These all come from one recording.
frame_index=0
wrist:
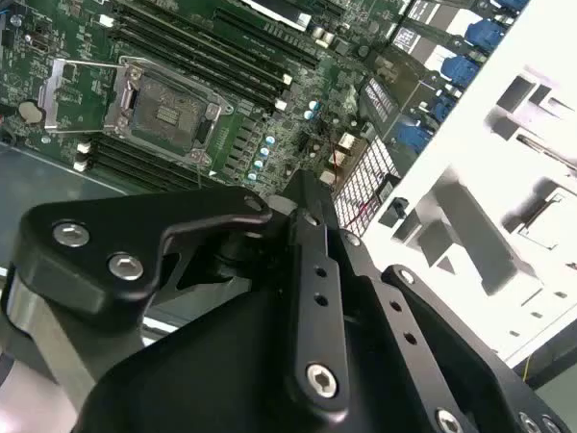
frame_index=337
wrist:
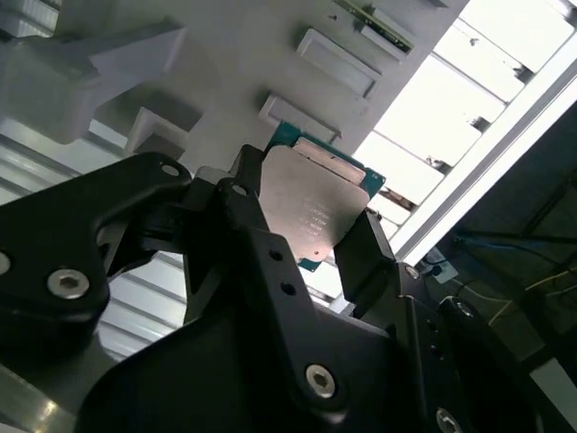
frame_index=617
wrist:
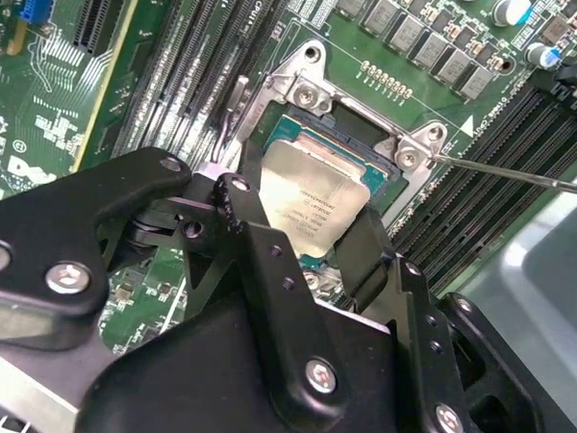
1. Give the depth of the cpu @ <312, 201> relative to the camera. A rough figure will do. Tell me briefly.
About 148 millimeters from the camera.
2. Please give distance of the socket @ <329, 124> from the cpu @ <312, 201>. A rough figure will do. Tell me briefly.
Best guess: 30 millimeters.
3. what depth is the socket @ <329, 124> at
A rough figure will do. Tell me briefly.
Roughly 143 millimeters from the viewpoint.
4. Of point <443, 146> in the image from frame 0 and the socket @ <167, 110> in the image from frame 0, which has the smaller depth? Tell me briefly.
Going with point <443, 146> in the image from frame 0.
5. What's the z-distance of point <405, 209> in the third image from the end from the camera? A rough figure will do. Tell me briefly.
213 millimeters.
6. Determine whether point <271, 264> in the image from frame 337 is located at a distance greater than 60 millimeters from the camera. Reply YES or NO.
YES
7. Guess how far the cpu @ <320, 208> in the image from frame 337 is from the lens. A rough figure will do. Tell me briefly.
Depth: 148 millimeters.
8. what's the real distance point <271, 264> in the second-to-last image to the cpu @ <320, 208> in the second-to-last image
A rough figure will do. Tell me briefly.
Looks like 68 millimeters.
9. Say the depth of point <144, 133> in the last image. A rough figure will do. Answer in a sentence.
It's roughly 145 millimeters from the lens.
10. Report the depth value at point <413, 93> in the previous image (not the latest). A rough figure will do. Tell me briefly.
264 millimeters or so.
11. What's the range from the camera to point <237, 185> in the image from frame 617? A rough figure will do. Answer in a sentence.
The camera is 115 millimeters from point <237, 185> in the image from frame 617.
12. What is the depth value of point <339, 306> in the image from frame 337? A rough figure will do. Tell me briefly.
Looks like 368 millimeters.
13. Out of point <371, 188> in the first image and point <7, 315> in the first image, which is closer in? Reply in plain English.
Point <7, 315> in the first image, by the look of it.
